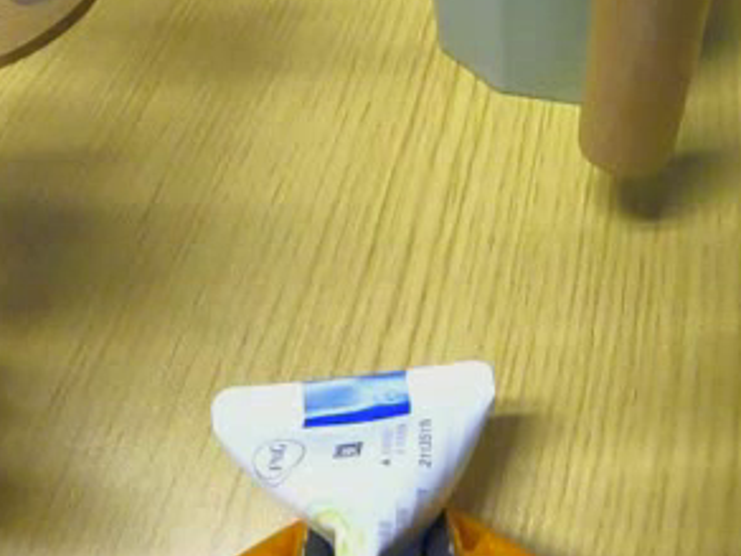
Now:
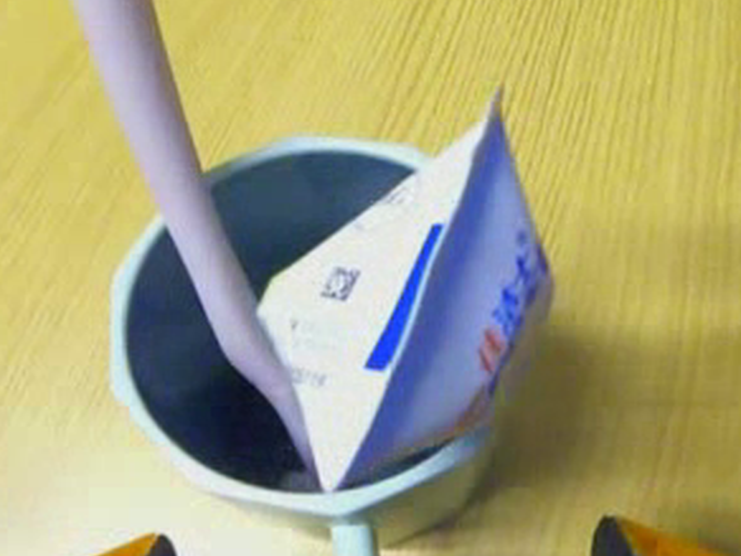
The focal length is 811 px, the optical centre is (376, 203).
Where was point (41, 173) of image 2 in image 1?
out of view
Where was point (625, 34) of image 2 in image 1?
out of view
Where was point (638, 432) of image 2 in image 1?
out of view
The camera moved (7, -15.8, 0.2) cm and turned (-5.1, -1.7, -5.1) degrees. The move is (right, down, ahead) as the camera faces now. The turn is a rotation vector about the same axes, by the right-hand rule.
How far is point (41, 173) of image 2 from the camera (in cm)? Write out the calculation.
Same point in image 1: out of view, so can't triangulate
Depth ≈ 28.3 cm
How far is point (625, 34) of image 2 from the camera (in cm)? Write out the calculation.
Same point in image 1: out of view, so can't triangulate
Depth ≈ 29.3 cm
